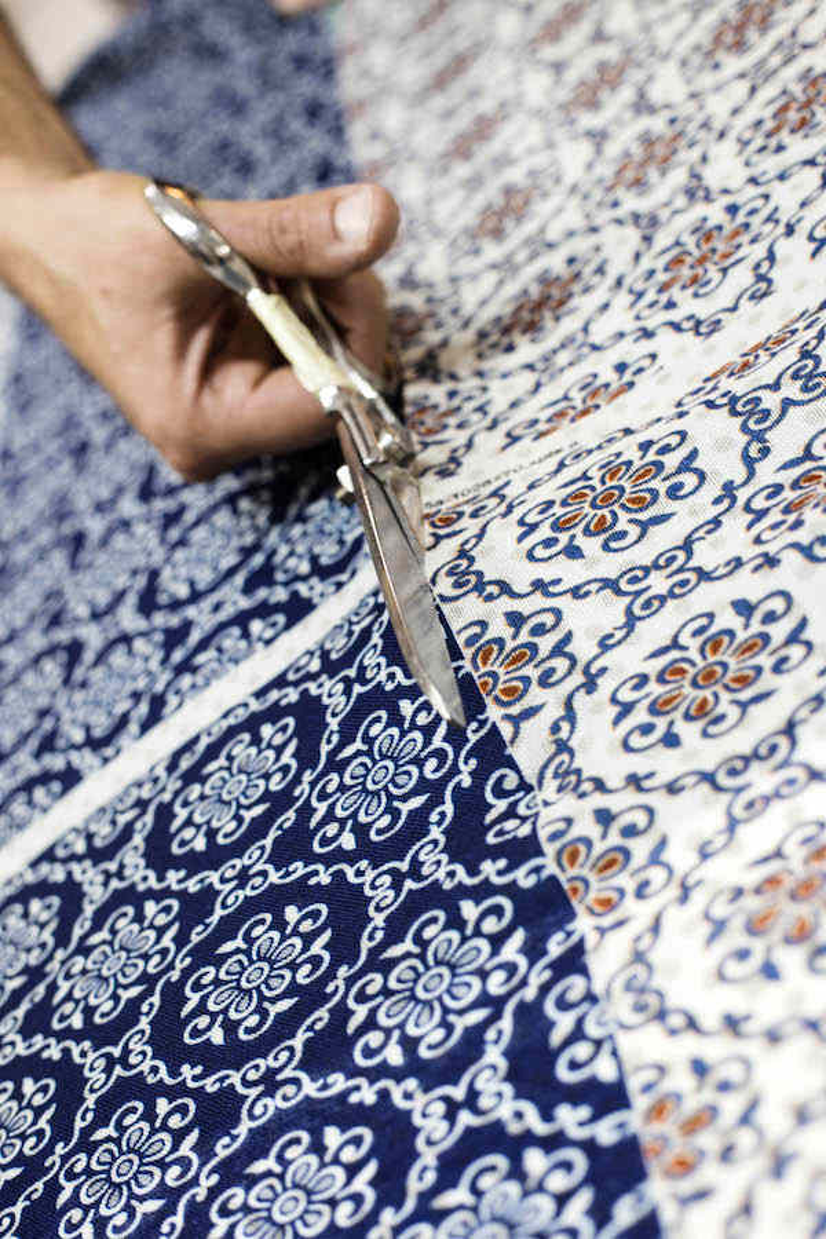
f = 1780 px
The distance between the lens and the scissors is fifty-nine centimetres.
